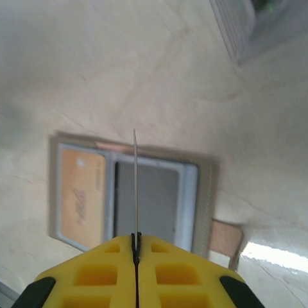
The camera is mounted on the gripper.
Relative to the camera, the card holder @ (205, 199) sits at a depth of 17.6 cm.
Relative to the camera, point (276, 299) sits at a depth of 16.1 cm.
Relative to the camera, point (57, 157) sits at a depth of 24.2 cm.
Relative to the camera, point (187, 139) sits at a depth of 17.8 cm.
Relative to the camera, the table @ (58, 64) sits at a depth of 23.0 cm.
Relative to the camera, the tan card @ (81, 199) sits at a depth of 22.0 cm.
